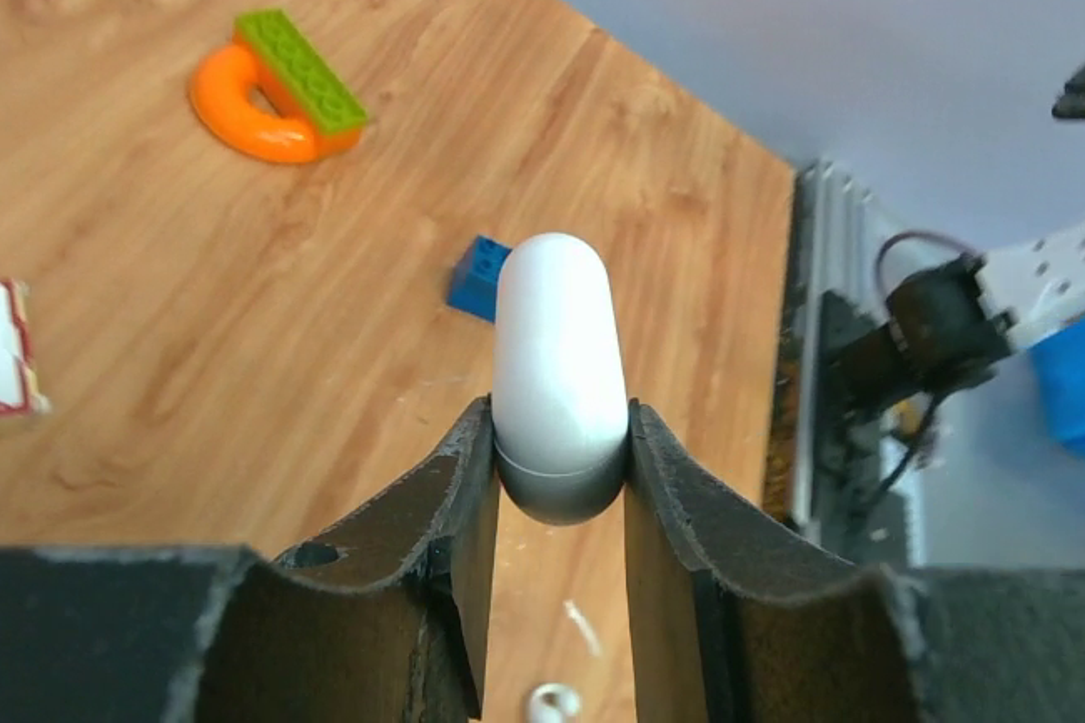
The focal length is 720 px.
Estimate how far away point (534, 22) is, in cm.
66.5
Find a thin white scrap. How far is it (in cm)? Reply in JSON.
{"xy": [571, 610], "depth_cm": 40.3}
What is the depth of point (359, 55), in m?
0.53
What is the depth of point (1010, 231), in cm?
83.2
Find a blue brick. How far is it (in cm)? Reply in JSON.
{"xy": [478, 271], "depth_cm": 43.8}
